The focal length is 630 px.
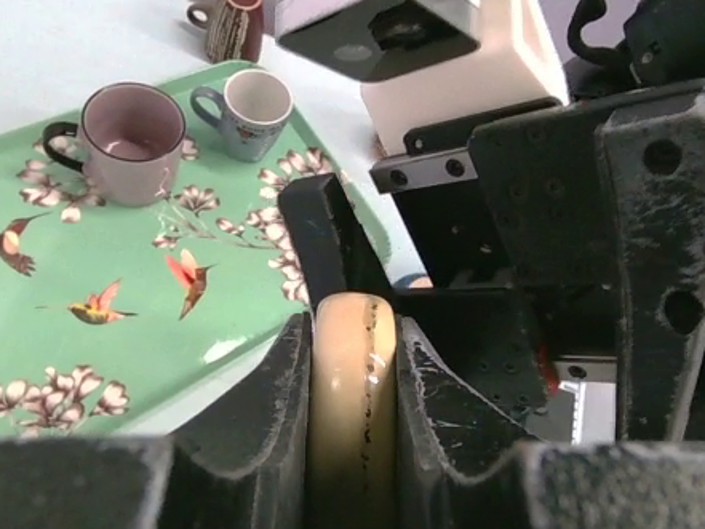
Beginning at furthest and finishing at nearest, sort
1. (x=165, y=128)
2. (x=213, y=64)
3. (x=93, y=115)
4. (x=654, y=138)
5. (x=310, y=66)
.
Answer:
(x=310, y=66) > (x=213, y=64) > (x=165, y=128) > (x=93, y=115) > (x=654, y=138)

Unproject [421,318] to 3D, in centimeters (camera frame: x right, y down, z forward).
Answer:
(2.4, 1.9, 21.8)

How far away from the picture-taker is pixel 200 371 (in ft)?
1.894

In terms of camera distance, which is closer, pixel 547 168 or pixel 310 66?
pixel 547 168

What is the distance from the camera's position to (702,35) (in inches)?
7.15

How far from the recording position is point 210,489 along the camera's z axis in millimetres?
45

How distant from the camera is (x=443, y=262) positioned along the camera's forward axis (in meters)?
0.214

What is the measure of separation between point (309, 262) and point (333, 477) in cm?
10.0

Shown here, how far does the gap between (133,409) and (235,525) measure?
0.537m

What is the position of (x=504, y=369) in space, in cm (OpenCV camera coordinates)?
(5.2, 3.6, 21.2)

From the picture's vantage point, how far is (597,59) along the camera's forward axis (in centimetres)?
22.8

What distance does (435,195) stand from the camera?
0.664 feet

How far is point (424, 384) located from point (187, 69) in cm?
69.6

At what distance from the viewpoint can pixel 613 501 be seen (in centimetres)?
3.2

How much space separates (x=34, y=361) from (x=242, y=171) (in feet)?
0.912

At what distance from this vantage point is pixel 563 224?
171 mm

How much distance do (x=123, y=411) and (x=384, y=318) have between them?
1.576 ft

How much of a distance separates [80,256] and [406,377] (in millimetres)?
552

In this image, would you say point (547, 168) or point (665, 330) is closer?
point (665, 330)

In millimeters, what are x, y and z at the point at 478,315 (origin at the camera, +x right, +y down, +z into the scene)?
(41, 17, 205)

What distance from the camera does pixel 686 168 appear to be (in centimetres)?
12.7

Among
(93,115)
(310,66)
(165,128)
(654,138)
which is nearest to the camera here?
(654,138)

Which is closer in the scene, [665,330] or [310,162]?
[665,330]
